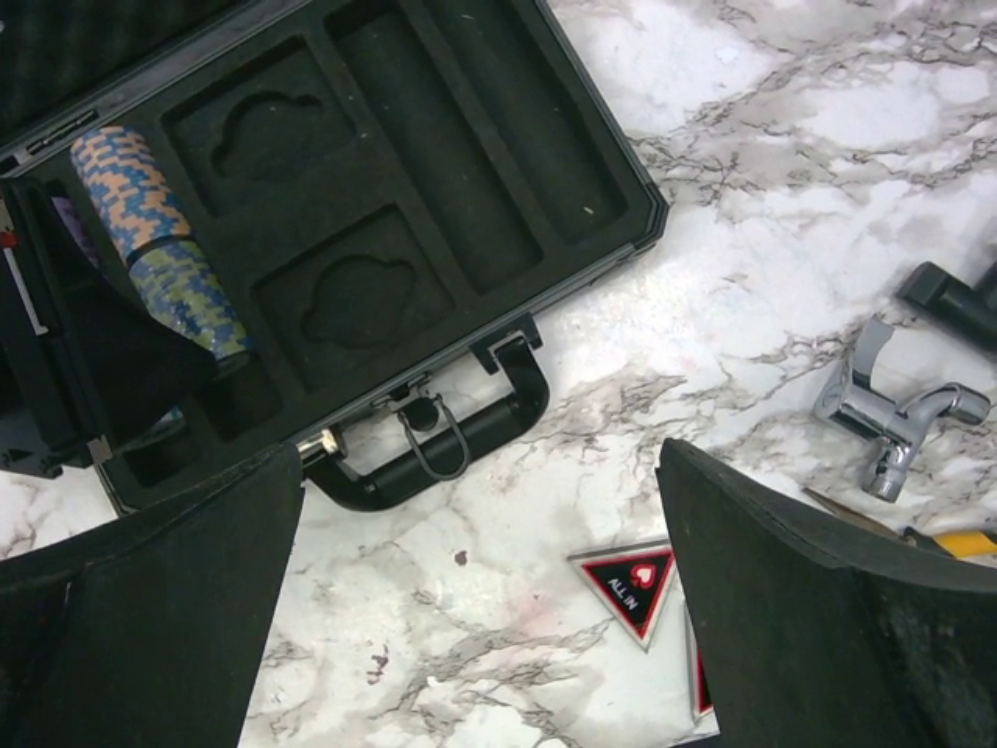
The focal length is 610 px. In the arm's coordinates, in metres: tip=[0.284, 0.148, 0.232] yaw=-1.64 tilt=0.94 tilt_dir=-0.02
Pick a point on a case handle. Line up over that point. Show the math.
Case handle: at (507, 419)
Where the gripper would land: (520, 436)
Gap right in the picture ≈ -0.007 m
Gap up in the picture ≈ 0.010 m
Picture right, in the arm's axes = (cos(yaw), sin(yaw)) = (cos(-1.64), sin(-1.64)) = (-0.069, -0.998)
Picture up, in the arm's axes = (-sin(yaw), cos(yaw)) = (0.998, -0.069)
Move = gap right · picture right + gap up · picture up = -0.007 · (-0.069, -0.998) + 0.010 · (0.998, -0.069) = (0.010, 0.006) m
Target = tip + move = (0.284, 0.148) + (0.010, 0.006) = (0.294, 0.154) m
Length of the move = √(0.010² + 0.006²) = 0.012 m
Lined up to begin with (within 0.02 m)? 0.012 < 0.02, so yes
